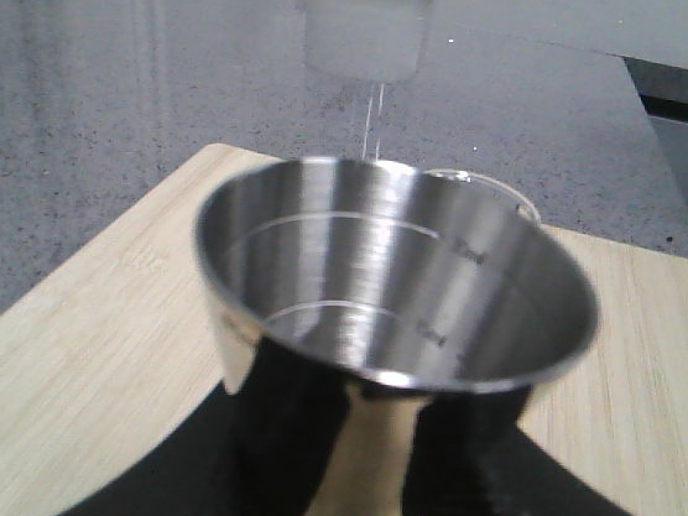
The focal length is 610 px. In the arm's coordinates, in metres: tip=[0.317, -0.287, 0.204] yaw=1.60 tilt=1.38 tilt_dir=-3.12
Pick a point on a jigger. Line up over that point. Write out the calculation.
Jigger: pixel (396, 275)
Going straight down, the gripper lands at: (344, 385)
Offset right in the image ≈ 0.006 m
Offset up in the image ≈ -0.001 m
Image right, in the arm's axes = (cos(yaw), sin(yaw)) = (cos(1.60), sin(1.60)) = (-0.029, 1.000)
Image up, in the arm's axes = (-sin(yaw), cos(yaw)) = (-1.000, -0.029)
Move = offset right × image right + offset up × image up = 0.006 × (-0.029, 1.000) + (-0.001) × (-1.000, -0.029) = (0.001, 0.006) m
Goal = tip + move = (0.317, -0.287) + (0.001, 0.006) = (0.318, -0.281) m
Distance to move = √(0.001² + 0.006²) = 0.006 m
Lined up before moving (within 0.02 m)? 0.006 < 0.02, so yes
